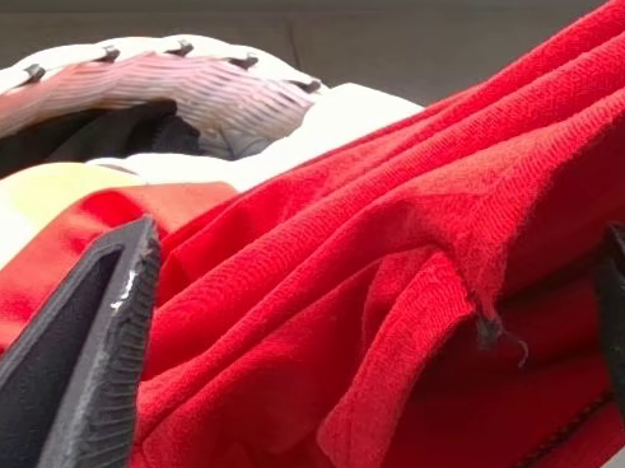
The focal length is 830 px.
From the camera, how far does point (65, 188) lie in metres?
0.359

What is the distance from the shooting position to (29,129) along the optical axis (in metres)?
0.411

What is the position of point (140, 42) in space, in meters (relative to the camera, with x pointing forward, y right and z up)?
(0.404, -0.083, 0.092)

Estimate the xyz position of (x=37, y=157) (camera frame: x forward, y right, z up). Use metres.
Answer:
(0.424, -0.141, 0.039)

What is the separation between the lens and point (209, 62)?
0.436 meters

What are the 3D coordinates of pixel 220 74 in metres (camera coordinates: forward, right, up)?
(0.450, -0.050, 0.085)

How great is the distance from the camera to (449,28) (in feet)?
3.648

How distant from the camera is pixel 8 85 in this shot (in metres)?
0.363

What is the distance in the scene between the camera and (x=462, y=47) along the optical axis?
112.4 centimetres

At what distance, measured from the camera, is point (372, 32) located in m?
1.019

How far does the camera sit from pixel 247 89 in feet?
1.526

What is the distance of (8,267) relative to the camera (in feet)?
1.082
